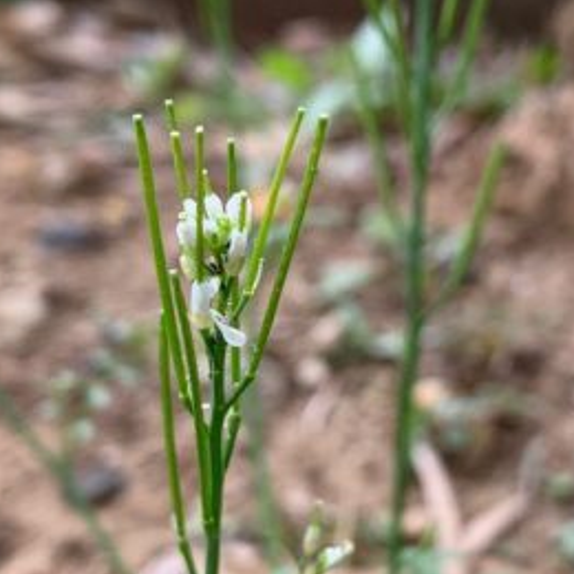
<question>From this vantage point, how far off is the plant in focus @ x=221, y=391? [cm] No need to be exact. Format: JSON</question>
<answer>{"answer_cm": 23}</answer>
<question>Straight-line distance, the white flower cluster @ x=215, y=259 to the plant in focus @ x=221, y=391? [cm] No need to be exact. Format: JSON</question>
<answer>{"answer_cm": 2}</answer>
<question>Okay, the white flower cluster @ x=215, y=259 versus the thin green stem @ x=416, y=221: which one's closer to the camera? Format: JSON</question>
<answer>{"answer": "white flower cluster"}</answer>
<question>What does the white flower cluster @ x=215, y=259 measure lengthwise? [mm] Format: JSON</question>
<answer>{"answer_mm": 18}</answer>
